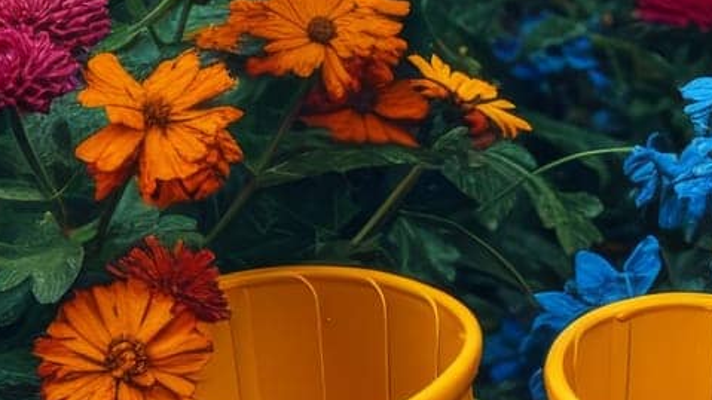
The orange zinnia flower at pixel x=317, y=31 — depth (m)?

1.13 m

